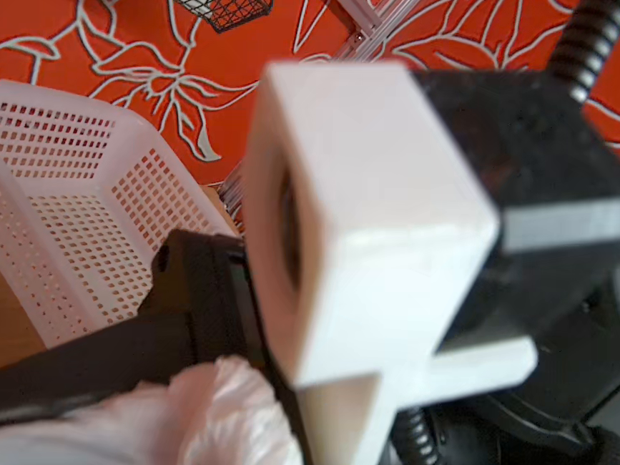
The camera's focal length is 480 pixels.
Prompt: Which one's further back, the white perforated basket located at (66, 206) or pixel (461, 26)?
Response: Pixel (461, 26).

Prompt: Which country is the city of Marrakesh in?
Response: Marrakesh is in Morocco.

Prompt: What's the depth of pixel (448, 308) in this frame?
Response: 6.1 centimetres.

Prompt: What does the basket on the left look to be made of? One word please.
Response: Plastic

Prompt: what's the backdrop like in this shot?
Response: It's a bright red-orange surface with white floral line patterns.

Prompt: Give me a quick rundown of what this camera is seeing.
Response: A blurry white bracket and black hardware fill the middle and right of the view, with a ribbed black tube at the upper right. A white basket full of small holes is on the left, and a crumpled whitish material shows at the bottom left. Behind it all is a red-orange background with pale floral line art.

